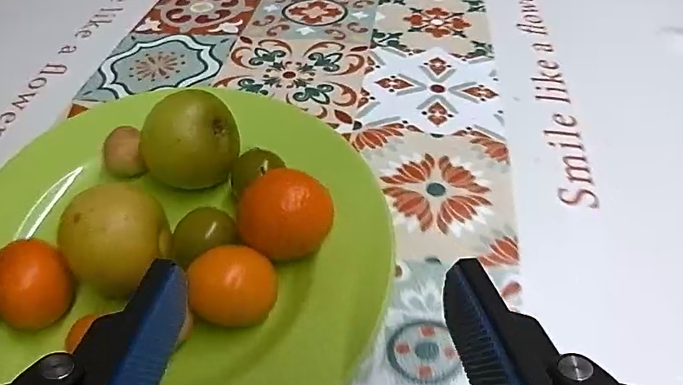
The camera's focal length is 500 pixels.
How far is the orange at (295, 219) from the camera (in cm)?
20.7
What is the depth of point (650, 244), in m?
0.218
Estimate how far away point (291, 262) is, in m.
0.216
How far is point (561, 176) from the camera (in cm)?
25.9
